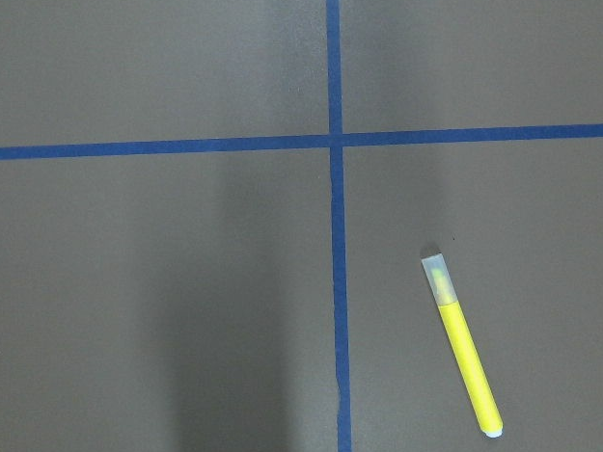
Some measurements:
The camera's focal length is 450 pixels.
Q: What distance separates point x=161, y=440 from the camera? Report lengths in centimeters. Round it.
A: 34 cm
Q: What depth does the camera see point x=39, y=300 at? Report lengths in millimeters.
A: 350 mm
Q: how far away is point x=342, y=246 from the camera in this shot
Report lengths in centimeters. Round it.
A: 34 cm
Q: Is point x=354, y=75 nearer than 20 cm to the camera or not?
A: no
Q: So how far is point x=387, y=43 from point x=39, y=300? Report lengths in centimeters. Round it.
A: 34 cm
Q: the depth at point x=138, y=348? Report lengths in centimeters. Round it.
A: 34 cm
